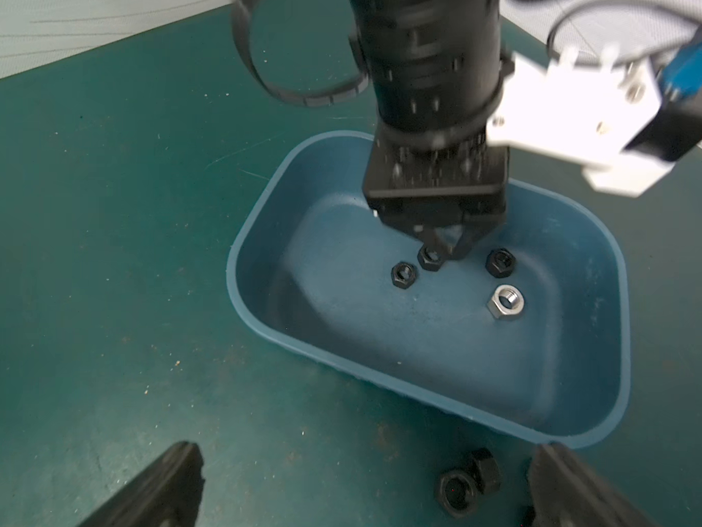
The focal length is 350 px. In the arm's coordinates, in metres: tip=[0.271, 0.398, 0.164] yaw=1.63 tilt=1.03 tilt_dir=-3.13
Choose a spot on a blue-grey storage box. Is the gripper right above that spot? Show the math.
Blue-grey storage box: at (242, 286)
Going straight down, the gripper lands at: (344, 487)
Gap right in the picture: about -0.070 m
Gap up in the picture: about 0.101 m
Picture right, in the arm's axes = (cos(yaw), sin(yaw)) = (cos(1.63), sin(1.63)) = (-0.059, 0.998)
Picture up, in the arm's axes = (-sin(yaw), cos(yaw)) = (-0.998, -0.059)
Move = gap right * picture right + gap up * picture up = -0.070 * (-0.059, 0.998) + 0.101 * (-0.998, -0.059) = (-0.097, -0.076) m
Goal = tip + move = (0.271, 0.398) + (-0.097, -0.076) = (0.174, 0.322) m
Length of the move = sqrt((-0.097)^2 + (-0.076)^2) = 0.123 m
Lined up (within 0.02 m)? 0.123 >= 0.02, so no
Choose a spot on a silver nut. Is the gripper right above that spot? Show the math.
Silver nut: at (507, 302)
Going straight down, the gripper lands at: (344, 487)
Gap right in the picture: about 0.129 m
Gap up in the picture: about 0.121 m
Picture right, in the arm's axes = (cos(yaw), sin(yaw)) = (cos(1.63), sin(1.63)) = (-0.059, 0.998)
Picture up, in the arm's axes = (-sin(yaw), cos(yaw)) = (-0.998, -0.059)
Move = gap right * picture right + gap up * picture up = 0.129 * (-0.059, 0.998) + 0.121 * (-0.998, -0.059) = (-0.128, 0.122) m
Goal = tip + move = (0.271, 0.398) + (-0.128, 0.122) = (0.143, 0.520) m
Length of the move = sqrt((-0.128)^2 + 0.122^2) = 0.177 m
Lined up (within 0.02 m)? 0.177 >= 0.02, so no
